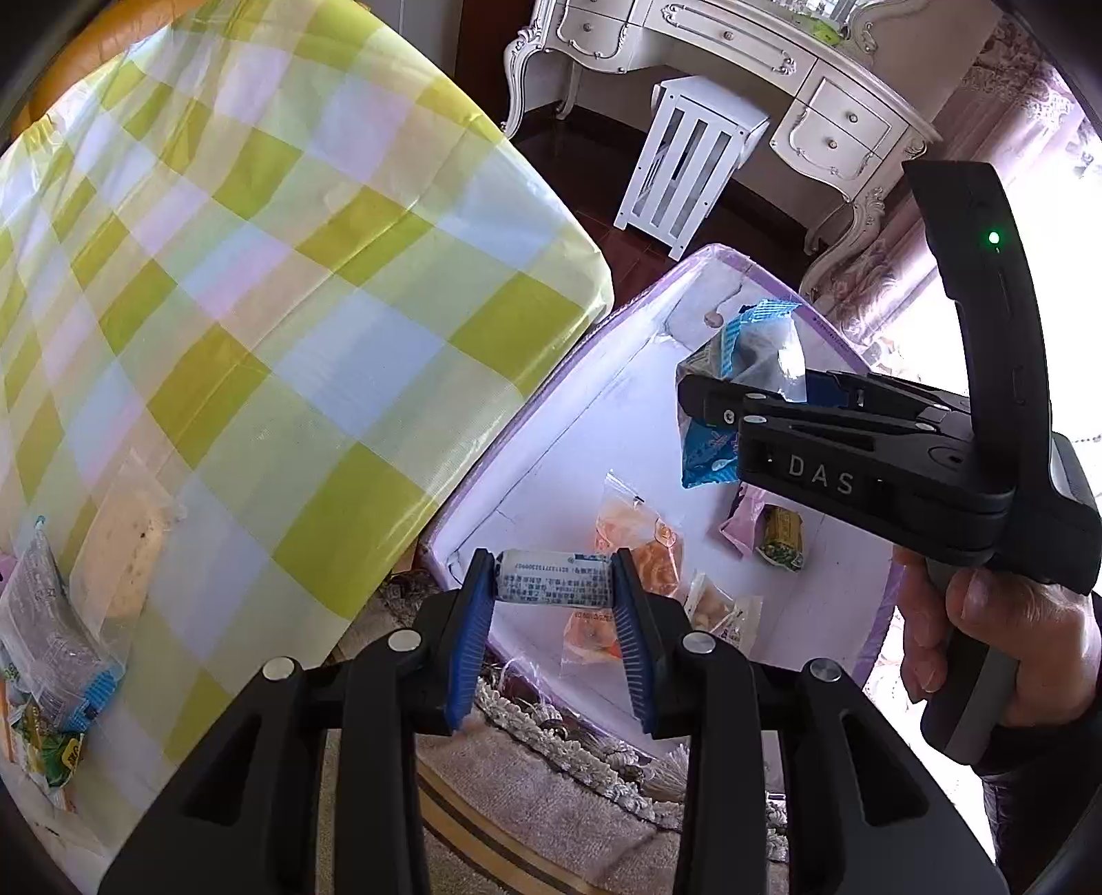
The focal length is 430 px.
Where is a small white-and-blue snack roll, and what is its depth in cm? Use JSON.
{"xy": [554, 586], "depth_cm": 10.9}
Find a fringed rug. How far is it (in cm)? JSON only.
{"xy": [551, 791], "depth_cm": 10.2}
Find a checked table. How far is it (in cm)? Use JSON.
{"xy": [275, 275], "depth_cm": 16.8}
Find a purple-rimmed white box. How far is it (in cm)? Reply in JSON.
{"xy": [571, 461], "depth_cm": 31.5}
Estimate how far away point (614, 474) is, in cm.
31.8
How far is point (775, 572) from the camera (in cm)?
31.1
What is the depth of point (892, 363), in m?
0.892
